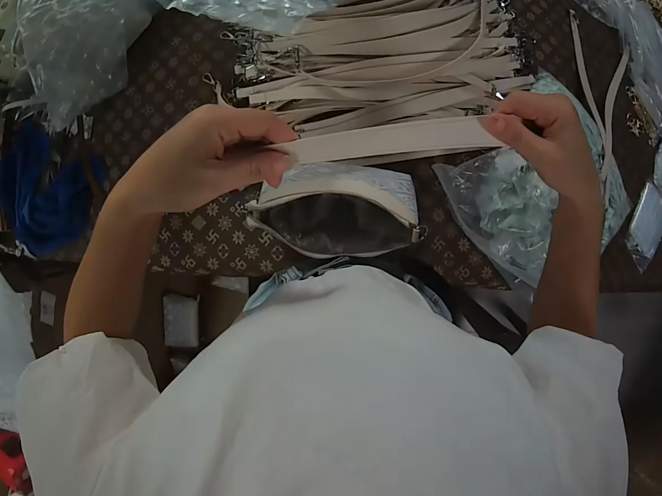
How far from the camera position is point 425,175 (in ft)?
1.770

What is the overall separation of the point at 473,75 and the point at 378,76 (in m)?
0.167

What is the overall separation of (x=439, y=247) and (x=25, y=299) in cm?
98.1

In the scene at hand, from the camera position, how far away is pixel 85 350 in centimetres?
22.6

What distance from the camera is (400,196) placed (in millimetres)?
433

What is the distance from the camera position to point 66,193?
1.770ft

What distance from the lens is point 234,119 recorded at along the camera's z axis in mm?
202

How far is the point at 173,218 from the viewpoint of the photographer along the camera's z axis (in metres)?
0.561

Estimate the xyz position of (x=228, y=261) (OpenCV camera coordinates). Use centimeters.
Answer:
(-17.1, 2.3, 56.5)

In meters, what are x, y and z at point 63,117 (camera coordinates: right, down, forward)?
(-0.489, -0.244, 0.461)

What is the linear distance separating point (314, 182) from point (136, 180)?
0.771ft

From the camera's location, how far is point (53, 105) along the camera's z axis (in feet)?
1.412

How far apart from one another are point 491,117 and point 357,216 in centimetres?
23.0

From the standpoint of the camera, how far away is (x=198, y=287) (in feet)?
4.309

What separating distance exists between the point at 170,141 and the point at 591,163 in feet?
1.025

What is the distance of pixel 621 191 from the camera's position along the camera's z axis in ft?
1.553

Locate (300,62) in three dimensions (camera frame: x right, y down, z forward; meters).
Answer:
(-0.044, -0.288, 0.481)
